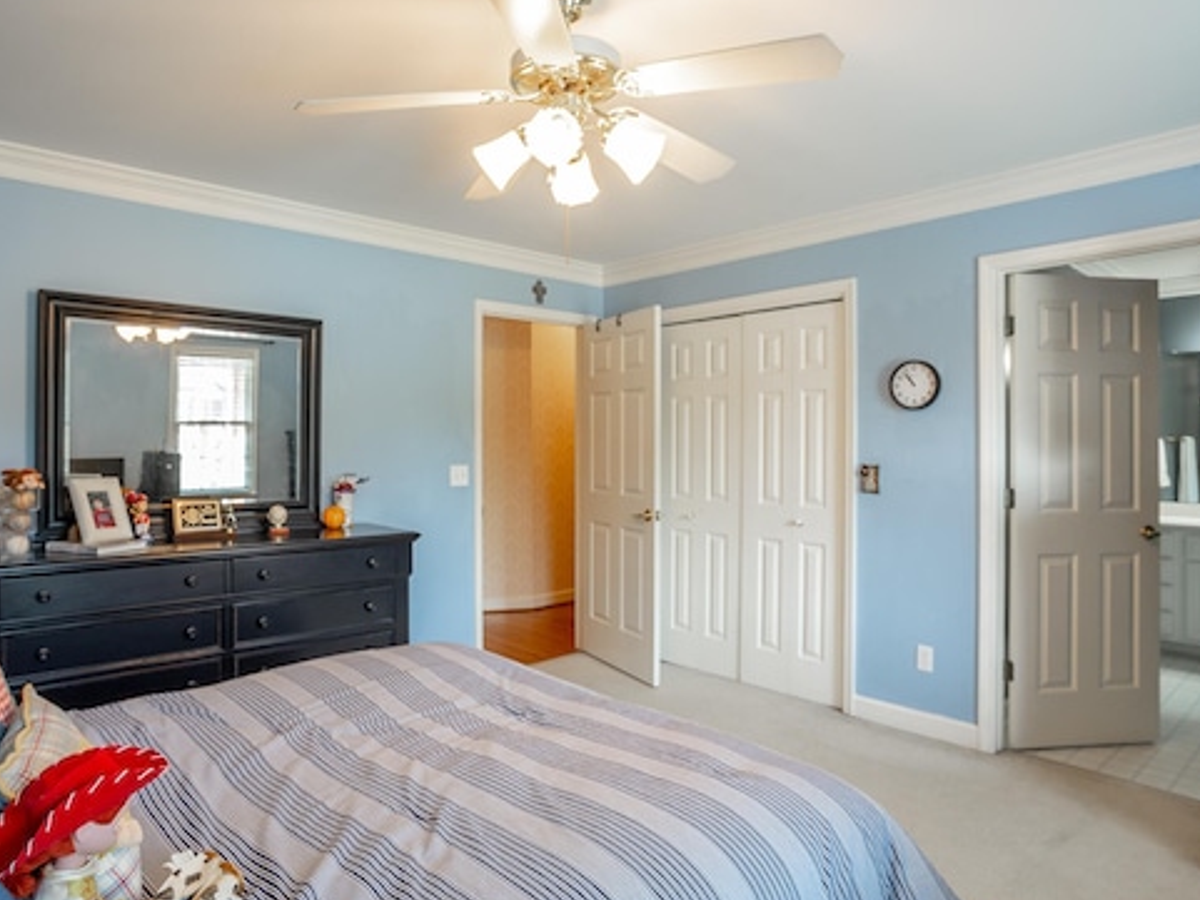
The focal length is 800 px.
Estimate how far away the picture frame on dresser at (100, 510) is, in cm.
299.8
